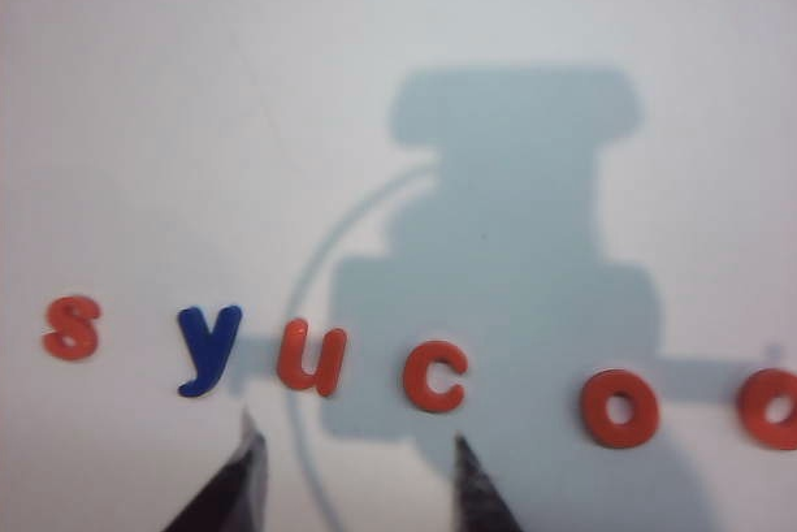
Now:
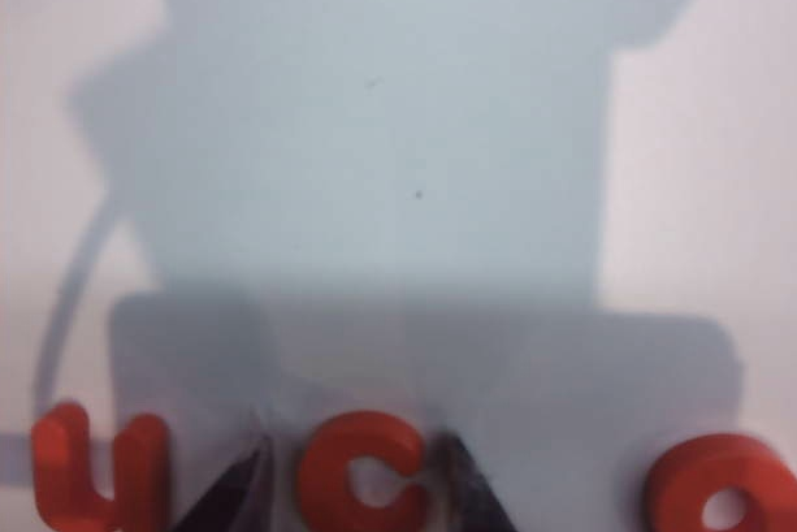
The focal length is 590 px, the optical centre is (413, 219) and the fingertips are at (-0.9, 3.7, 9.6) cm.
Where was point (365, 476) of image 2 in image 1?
[436, 374]
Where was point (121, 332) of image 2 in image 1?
[340, 279]
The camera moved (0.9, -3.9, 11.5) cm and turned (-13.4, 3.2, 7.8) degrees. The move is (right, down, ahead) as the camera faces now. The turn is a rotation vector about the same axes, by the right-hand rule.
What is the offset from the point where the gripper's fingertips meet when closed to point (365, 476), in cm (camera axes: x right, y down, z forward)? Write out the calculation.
In image 1: (436, 374)
Lens distortion: small
Corrected for the turn = (436, 374) rotated by (13.4, -3.2, -7.8) degrees = (414, 231)
Shift in y = 231 - 476 = -245 px
Pixels from centre = 231 - 219 = 12 px
Depth = (focal length * move down - pixels from centre * move ahead) / shift = (590 * (-3.9) - 12 * 11.5) / (-245) = (-2301 - 138) / (-245) = -2439 / (-245) = 10.0 cm
Right of the camera = (x - centre x) * depth / focal length = (365 - 413) * 10.0 / 590 = -0.8 cm
Down from the camera = (y - centre y) * depth / focal length = (476 - 219) * 10.0 / 590 = 4.4 cm
From the fingertips = (right, down, depth) - fingertips = (-0.8, 4.4, 10.0) - (-0.9, 3.7, 9.6) = (0.1, 0.7, 0.4) cm
Between the fingers? yes
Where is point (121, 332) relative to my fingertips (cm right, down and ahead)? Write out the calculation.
In image 1: (340, 279)
Lens distortion: small
Corrected for the turn = (340, 279) rotated by (13.4, -3.2, -7.8) degrees = (306, 152)
Shift in x = 306 - 121 = 185 px
Pixels from centre = 306 - 413 = -107 px
Depth = (focal length * move right - pixels from centre * move ahead) / shift = (590 * 0.9 - (-107) * 11.5) / 185 = (531 - (-1230.5)) / 185 = 1761.5 / 185 = 9.5 cm
Right of the camera = (x - centre x) * depth / focal length = (121 - 413) * 9.5 / 590 = -4.7 cm
Down from the camera = (y - centre y) * depth / focal length = (332 - 219) * 9.5 / 590 = 1.8 cm
From the fingertips = (right, down, depth) - fingertips = (-4.7, 1.8, 9.5) - (-0.9, 3.7, 9.6) = (-3.8, -1.9, -0.1) cm
Between the fingers? maybe
